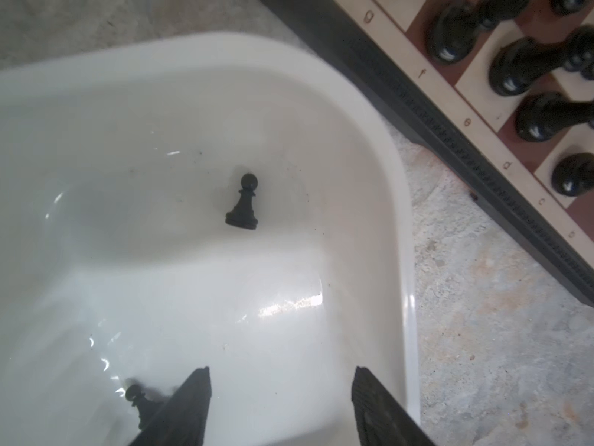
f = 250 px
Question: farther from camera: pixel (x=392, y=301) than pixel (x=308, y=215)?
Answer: No

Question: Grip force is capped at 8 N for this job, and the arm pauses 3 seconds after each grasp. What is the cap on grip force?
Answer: 8 N

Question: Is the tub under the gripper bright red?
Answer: No, the tub is white.

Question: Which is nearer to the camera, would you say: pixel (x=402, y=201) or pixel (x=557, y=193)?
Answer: Pixel (x=402, y=201)

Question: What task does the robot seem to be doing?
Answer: Handling chess pieces in a tub

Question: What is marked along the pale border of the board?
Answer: Small letters

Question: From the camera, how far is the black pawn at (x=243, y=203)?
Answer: 4.8 inches

